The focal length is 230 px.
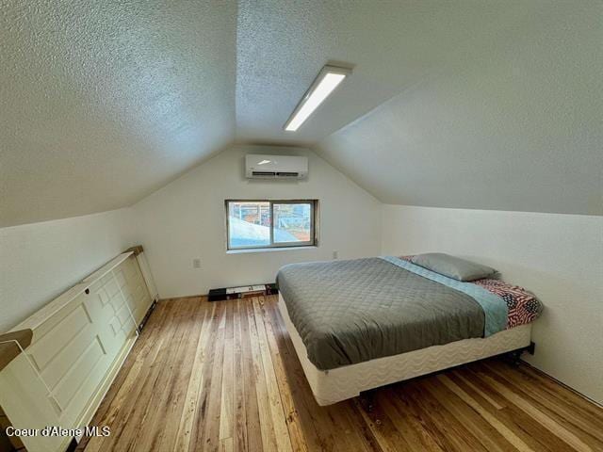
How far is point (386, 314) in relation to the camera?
5.57 feet

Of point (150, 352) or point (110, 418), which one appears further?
point (150, 352)

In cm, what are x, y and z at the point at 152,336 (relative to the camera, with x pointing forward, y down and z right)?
(252, 119, -161)

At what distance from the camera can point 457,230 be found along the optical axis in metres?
2.85

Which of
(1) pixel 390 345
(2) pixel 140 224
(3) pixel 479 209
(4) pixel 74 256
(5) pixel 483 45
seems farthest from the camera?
(2) pixel 140 224

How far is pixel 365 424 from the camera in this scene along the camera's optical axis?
5.18 ft

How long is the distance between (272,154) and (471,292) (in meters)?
2.92

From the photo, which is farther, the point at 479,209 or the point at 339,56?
the point at 479,209

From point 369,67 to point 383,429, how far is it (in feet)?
7.54

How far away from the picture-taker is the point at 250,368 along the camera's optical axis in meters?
2.06

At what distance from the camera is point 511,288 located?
6.98 ft

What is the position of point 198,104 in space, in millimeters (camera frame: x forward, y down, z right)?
(1581, -825, -698)

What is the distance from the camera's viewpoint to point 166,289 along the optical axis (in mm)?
3373

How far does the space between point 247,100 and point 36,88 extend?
1.32 metres

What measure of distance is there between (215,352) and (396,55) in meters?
2.73

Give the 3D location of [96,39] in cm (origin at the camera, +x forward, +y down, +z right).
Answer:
(73, -58, -64)

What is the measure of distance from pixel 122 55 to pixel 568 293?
317 centimetres

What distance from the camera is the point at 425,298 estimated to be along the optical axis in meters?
1.93

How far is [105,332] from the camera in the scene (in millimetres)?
2035

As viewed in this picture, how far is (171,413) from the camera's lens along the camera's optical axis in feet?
5.35

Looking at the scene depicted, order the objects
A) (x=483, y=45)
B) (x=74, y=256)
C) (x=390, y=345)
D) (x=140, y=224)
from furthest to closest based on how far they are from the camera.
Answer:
1. (x=140, y=224)
2. (x=74, y=256)
3. (x=390, y=345)
4. (x=483, y=45)

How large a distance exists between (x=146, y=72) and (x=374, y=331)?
1876mm

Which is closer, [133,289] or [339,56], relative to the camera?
[339,56]
